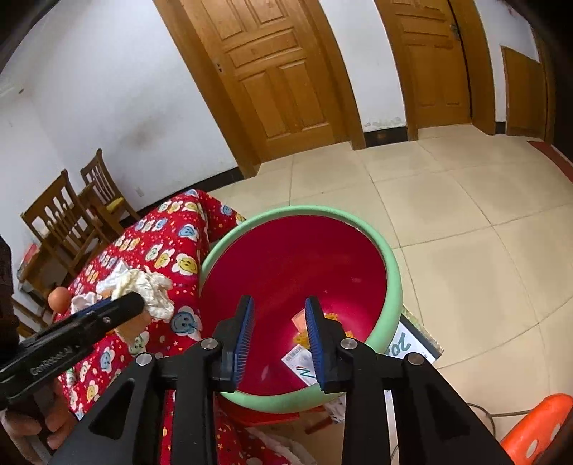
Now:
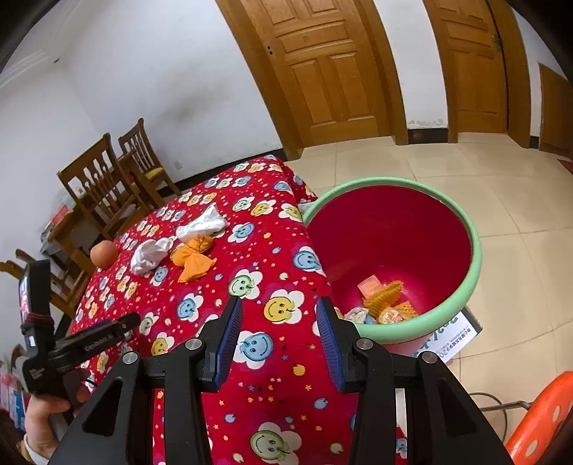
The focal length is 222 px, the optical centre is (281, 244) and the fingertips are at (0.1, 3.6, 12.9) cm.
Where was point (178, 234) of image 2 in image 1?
[97, 290]
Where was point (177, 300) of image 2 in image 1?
[100, 352]
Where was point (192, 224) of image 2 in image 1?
[107, 279]
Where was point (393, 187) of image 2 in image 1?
[303, 216]
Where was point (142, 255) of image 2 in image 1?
[76, 308]
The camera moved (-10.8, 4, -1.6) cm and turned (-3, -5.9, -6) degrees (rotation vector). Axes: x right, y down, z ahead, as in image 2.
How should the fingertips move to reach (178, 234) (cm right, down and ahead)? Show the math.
Same point in image 1: (97, 290)
Lens distortion: too large to triangulate
Depth ≈ 28.4 cm
Right of the camera ≈ -14.4 cm
Down from the camera ≈ -1.4 cm
From the fingertips = (right, down, depth) - fingertips = (-14.4, -1.4, 28.4) - (0.1, 3.6, 12.9) = (-14.5, -5.0, 15.5) cm
Between the fingers? no
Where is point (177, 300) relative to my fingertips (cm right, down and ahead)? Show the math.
Same point in image 1: (100, 352)
Lens distortion: too large to triangulate
Depth ≈ 24.2 cm
Right of the camera ≈ -12.6 cm
Down from the camera ≈ 6.7 cm
From the fingertips = (right, down, depth) - fingertips = (-12.6, 6.7, 24.2) - (0.1, 3.6, 12.9) = (-12.7, 3.1, 11.3) cm
Between the fingers? no
